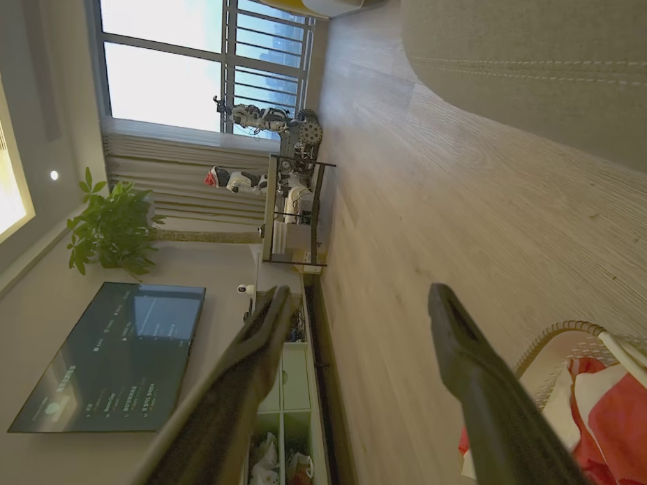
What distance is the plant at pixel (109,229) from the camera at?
3.329m
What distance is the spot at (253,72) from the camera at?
3.664m
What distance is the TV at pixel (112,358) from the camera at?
2.368m
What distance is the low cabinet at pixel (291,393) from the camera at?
1.846m
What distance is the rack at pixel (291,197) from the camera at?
3.249m
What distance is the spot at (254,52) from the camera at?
3.566m
